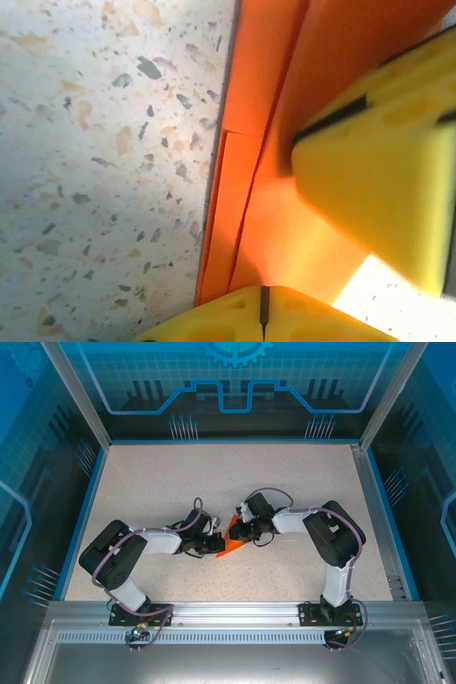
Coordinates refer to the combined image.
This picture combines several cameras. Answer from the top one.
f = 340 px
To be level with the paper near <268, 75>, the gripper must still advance 17 millimetres.
